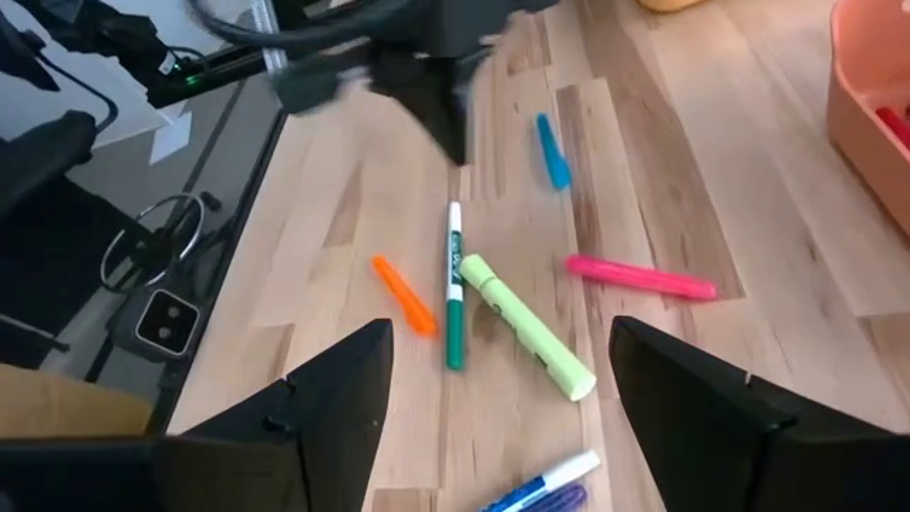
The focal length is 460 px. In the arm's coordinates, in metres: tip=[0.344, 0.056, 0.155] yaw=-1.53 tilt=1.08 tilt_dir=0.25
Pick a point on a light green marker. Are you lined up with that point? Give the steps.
Light green marker: at (576, 381)
Where the gripper would land if it went straight down: (605, 489)
Error right in the picture: about -0.004 m
Error up in the picture: about 0.051 m
Picture right, in the arm's axes = (cos(yaw), sin(yaw)) = (cos(-1.53), sin(-1.53)) = (0.041, -0.999)
Picture up, in the arm's axes = (-sin(yaw), cos(yaw)) = (0.999, 0.041)
Move = error right * picture right + error up * picture up = -0.004 * (0.041, -0.999) + 0.051 * (0.999, 0.041) = (0.051, 0.006) m
Goal = tip + move = (0.344, 0.056) + (0.051, 0.006) = (0.395, 0.062) m
Distance to move = sqrt(0.051^2 + 0.006^2) = 0.051 m
Lined up (within 0.02 m)? 0.051 >= 0.02, so no
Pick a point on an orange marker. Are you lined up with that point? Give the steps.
Orange marker: at (418, 315)
Where the gripper would land if it went straight down: (605, 489)
Error right in the picture: about -0.103 m
Error up in the picture: about 0.116 m
Picture right, in the arm's axes = (cos(yaw), sin(yaw)) = (cos(-1.53), sin(-1.53)) = (0.041, -0.999)
Picture up, in the arm's axes = (-sin(yaw), cos(yaw)) = (0.999, 0.041)
Move = error right * picture right + error up * picture up = -0.103 * (0.041, -0.999) + 0.116 * (0.999, 0.041) = (0.112, 0.108) m
Goal = tip + move = (0.344, 0.056) + (0.112, 0.108) = (0.456, 0.164) m
Distance to move = sqrt(0.112^2 + 0.108^2) = 0.156 m
Lined up (within 0.02 m)? 0.156 >= 0.02, so no
